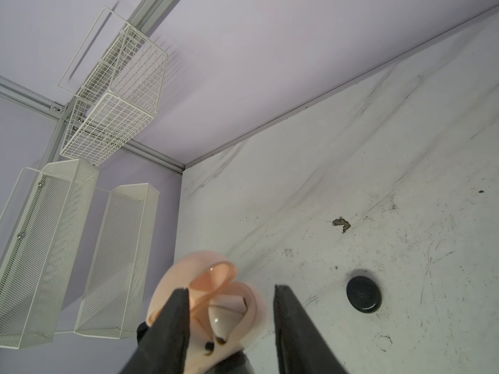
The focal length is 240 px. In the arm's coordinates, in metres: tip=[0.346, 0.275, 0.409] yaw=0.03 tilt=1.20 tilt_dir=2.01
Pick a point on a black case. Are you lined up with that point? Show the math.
Black case: pixel (363, 294)
Going straight down, the gripper lands at: (244, 299)
Gap right in the image ≈ -0.069 m (as if seen from straight overhead; perspective puts the point's pixel right of the landing spot)
Gap up in the image ≈ 0.024 m
Image right, in the arm's axes = (cos(yaw), sin(yaw)) = (cos(0.03), sin(0.03)) = (1.000, 0.030)
Image up, in the arm's axes = (-sin(yaw), cos(yaw)) = (-0.030, 1.000)
Move = gap right × image right + gap up × image up = -0.069 × (1.000, 0.030) + 0.024 × (-0.030, 1.000) = (-0.070, 0.022) m
New position = tip + move = (0.346, 0.275) + (-0.070, 0.022) = (0.276, 0.297) m
Length of the move = √((-0.070)² + 0.022²) = 0.073 m
Lined up (within 0.02 m)? 0.073 ≥ 0.02, so no
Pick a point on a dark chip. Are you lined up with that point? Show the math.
Dark chip: pixel (341, 224)
Going straight down, the gripper lands at: (244, 299)
Gap right in the image ≈ -0.082 m (as if seen from straight overhead; perspective puts the point's pixel right of the landing spot)
Gap up in the image ≈ 0.136 m
Image right, in the arm's axes = (cos(yaw), sin(yaw)) = (cos(0.03), sin(0.03)) = (1.000, 0.030)
Image up, in the arm's axes = (-sin(yaw), cos(yaw)) = (-0.030, 1.000)
Move = gap right × image right + gap up × image up = -0.082 × (1.000, 0.030) + 0.136 × (-0.030, 1.000) = (-0.086, 0.134) m
New position = tip + move = (0.346, 0.275) + (-0.086, 0.134) = (0.260, 0.409) m
Length of the move = √((-0.086)² + 0.134²) = 0.159 m
Lined up (within 0.02 m)? 0.159 ≥ 0.02, so no
